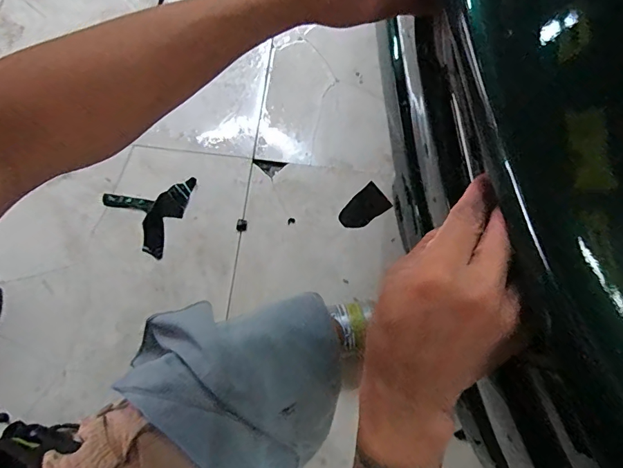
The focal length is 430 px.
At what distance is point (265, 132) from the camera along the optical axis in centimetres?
90.2

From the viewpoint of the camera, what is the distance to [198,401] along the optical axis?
0.442 m

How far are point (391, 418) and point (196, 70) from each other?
9.88 inches

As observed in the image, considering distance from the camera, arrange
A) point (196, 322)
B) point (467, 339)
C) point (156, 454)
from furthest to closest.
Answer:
point (196, 322) > point (156, 454) > point (467, 339)

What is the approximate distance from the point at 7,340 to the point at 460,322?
81.0cm

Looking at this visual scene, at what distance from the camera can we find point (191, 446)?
0.425m

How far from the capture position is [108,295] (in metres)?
0.788

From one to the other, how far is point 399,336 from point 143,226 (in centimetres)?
71.2

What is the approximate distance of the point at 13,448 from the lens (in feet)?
1.735

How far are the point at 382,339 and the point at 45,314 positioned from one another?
2.437 ft

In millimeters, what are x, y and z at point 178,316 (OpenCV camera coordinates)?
(-158, 98, 519)

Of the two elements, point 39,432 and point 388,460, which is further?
point 39,432

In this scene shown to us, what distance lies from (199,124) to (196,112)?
0.085 ft

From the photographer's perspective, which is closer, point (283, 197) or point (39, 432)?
point (39, 432)

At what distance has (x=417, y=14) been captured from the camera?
11.75 inches

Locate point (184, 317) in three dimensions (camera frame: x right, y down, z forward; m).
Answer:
(-0.150, 0.099, 0.516)

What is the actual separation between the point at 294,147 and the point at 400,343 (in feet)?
2.402

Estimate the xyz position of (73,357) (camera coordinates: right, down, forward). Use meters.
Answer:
(-0.406, 0.211, 0.754)

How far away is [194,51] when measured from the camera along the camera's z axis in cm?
28.5

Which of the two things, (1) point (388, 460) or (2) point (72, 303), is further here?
(2) point (72, 303)

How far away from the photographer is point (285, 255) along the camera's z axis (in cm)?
83.3

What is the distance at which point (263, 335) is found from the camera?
485 millimetres

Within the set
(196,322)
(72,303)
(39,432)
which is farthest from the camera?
(72,303)
